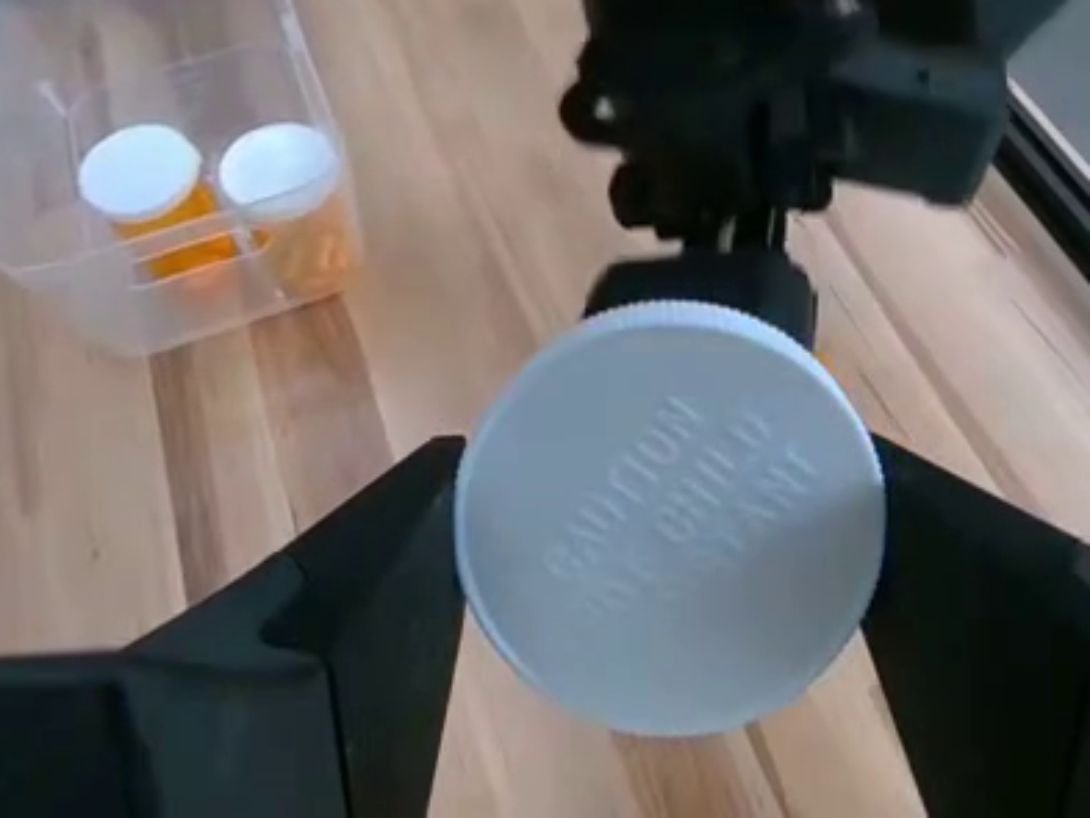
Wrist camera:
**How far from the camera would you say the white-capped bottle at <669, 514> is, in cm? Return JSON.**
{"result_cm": 9.2}

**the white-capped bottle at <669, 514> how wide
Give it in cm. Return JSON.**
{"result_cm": 4.5}

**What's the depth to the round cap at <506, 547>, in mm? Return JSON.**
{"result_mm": 93}

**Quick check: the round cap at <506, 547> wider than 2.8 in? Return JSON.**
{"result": false}

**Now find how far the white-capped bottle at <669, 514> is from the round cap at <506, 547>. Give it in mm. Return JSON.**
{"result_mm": 17}

